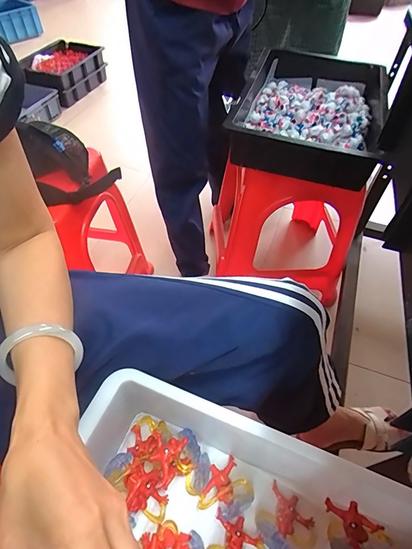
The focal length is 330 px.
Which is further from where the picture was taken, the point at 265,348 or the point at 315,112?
the point at 315,112

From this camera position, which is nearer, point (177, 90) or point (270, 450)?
point (270, 450)

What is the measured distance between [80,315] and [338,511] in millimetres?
321

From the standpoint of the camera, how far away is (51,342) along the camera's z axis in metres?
0.280

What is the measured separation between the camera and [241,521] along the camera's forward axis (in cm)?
34.0

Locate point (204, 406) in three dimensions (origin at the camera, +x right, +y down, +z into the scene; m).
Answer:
(-0.001, 0.126, 0.319)

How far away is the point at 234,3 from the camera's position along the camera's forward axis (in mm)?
720

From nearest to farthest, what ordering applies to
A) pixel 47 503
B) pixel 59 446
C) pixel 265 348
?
1. pixel 47 503
2. pixel 59 446
3. pixel 265 348

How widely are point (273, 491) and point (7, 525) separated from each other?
0.855ft

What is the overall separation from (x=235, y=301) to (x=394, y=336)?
871 mm

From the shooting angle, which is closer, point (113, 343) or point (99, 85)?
point (113, 343)

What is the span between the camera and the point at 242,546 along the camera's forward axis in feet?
1.059

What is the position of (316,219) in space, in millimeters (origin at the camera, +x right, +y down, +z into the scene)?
(437, -218, 1315)

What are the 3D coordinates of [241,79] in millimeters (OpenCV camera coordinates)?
(104, -561, 961)

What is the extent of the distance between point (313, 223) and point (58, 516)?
132.2 centimetres

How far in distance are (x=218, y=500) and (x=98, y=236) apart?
36.93 inches

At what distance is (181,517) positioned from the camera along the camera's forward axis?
1.118 feet

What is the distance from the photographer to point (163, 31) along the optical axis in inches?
24.65

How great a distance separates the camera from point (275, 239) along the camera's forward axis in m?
1.554

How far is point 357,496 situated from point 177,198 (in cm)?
73.4

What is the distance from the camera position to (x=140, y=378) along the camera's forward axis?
1.083 feet

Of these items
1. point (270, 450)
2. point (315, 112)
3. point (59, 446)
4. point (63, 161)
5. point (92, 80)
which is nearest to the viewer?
point (59, 446)

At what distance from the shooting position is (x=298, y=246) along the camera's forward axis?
4.842ft
